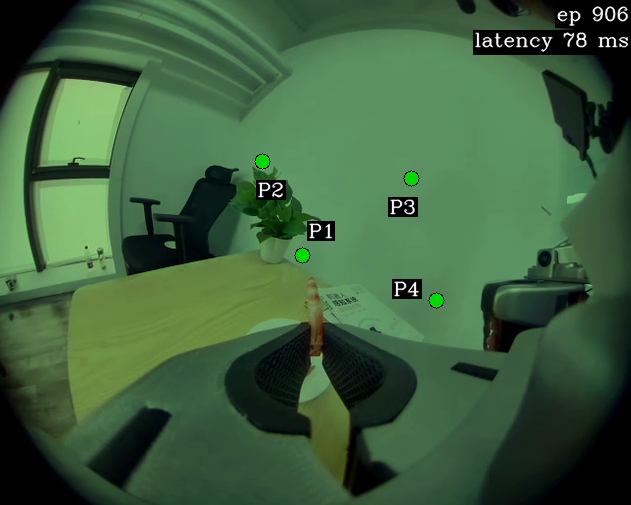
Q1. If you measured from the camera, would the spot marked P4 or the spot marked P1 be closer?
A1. That would be the spot marked P4.

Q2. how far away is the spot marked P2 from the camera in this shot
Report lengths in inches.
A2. Around 40.4in.

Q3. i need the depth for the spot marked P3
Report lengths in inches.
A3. Approximately 22.7in.

